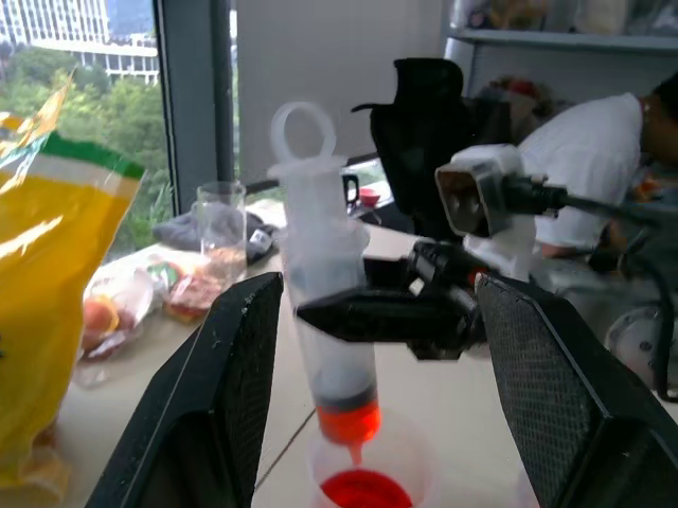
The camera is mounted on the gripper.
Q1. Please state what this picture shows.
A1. The picture shows a large syringe containing red liquid above a cup on a table, with black gripper jaws in the foreground and another robotic gripper behind the syringe.

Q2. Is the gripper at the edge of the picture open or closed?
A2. The gripper is open.

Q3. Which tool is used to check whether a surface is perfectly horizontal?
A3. A spirit level

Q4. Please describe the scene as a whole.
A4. A large plastic syringe with red liquid at its lower end is positioned over a cup on a light-coloured table, between the black jaws of a gripper, with another black gripper close by. A yellow bag, a clear glass and some packaged items are on the left, near a window overlooking trees and buildings. In the background, a person in a white top is leaning over near some shelves.

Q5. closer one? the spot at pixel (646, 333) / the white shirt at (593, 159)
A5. the spot at pixel (646, 333)

